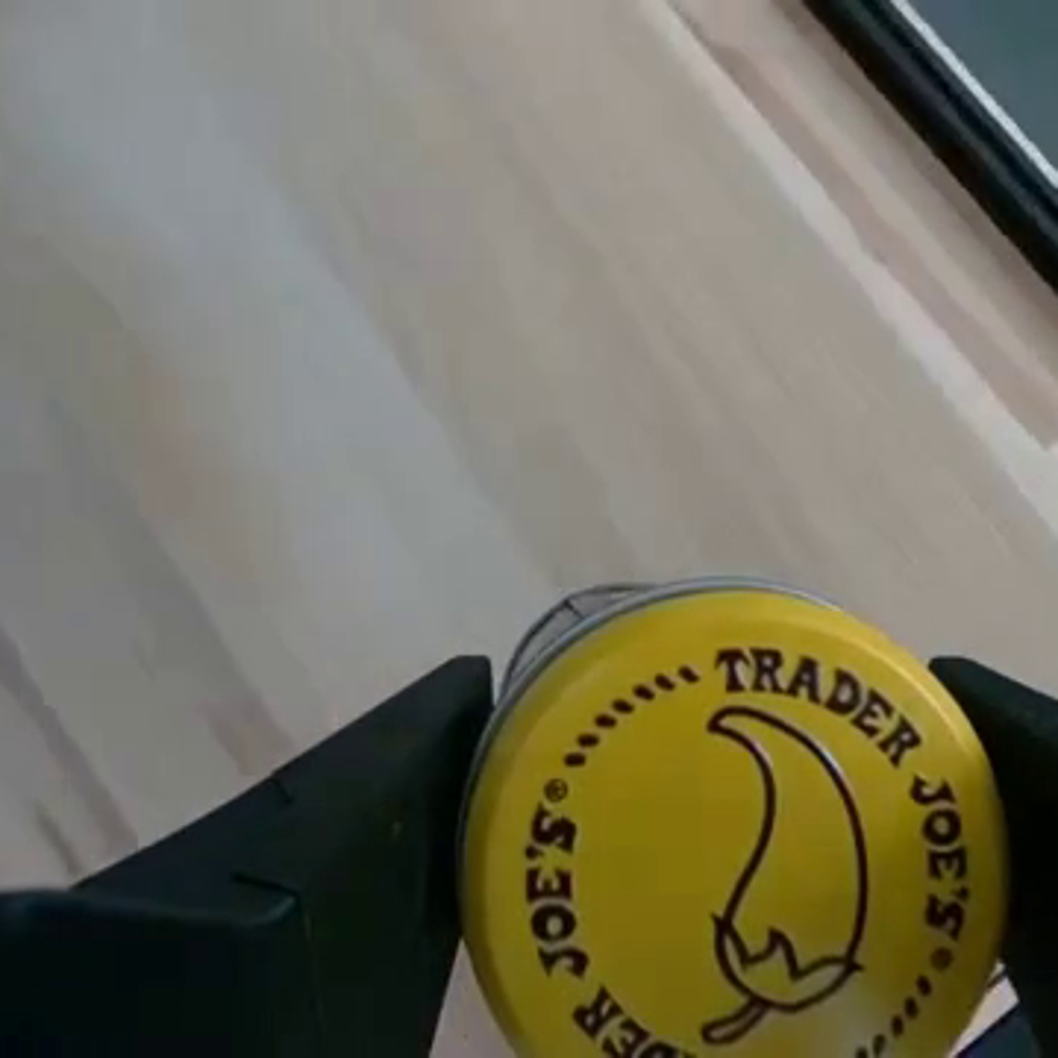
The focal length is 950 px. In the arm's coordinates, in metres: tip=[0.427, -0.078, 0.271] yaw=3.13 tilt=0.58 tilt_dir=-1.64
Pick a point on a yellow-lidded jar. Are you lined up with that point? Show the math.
Yellow-lidded jar: at (733, 824)
Spot straight below the gripper: (720, 695)
Error right in the image ≈ -0.003 m
Error up in the image ≈ -0.012 m
Image right, in the arm's axes = (cos(yaw), sin(yaw)) = (cos(3.13), sin(3.13)) = (-1.000, 0.012)
Image up, in the arm's axes = (-sin(yaw), cos(yaw)) = (-0.012, -1.000)
Move = error right × image right + error up × image up = -0.003 × (-1.000, 0.012) + (-0.012) × (-0.012, -1.000) = (0.003, 0.012) m
Goal = tip + move = (0.427, -0.078) + (0.003, 0.012) = (0.430, -0.066) m
Distance to move = √(0.003² + 0.012²) = 0.012 m
Lined up (within 0.02 m)? 0.012 < 0.02, so yes
